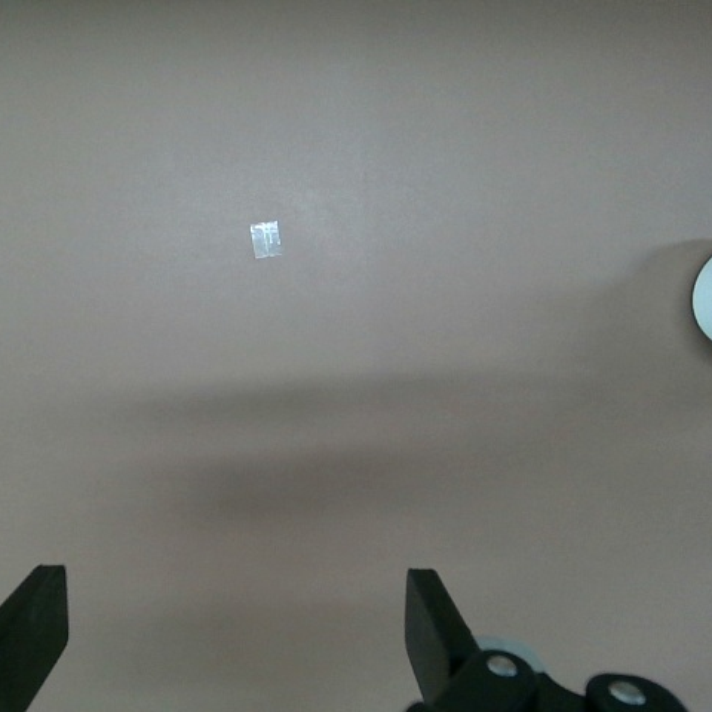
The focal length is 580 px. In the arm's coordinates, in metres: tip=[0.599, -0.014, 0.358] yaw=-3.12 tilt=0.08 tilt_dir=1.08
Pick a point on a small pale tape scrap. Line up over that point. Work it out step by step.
Small pale tape scrap: pixel (266, 239)
Spot straight below the gripper: (278, 367)
Error right in the picture ≈ -0.009 m
Error up in the picture ≈ 0.116 m
Picture right, in the arm's axes = (cos(yaw), sin(yaw)) = (cos(-3.12), sin(-3.12)) = (-1.000, -0.022)
Picture up, in the arm's axes = (-sin(yaw), cos(yaw)) = (0.022, -1.000)
Move = error right × picture right + error up × picture up = -0.009 × (-1.000, -0.022) + 0.116 × (0.022, -1.000) = (0.012, -0.116) m
New position = tip + move = (0.599, -0.014) + (0.012, -0.116) = (0.611, -0.130) m
Distance to move = √(0.012² + (-0.116)²) = 0.117 m
Lined up before the move (within 0.02 m)? 0.117 ≥ 0.02, so no
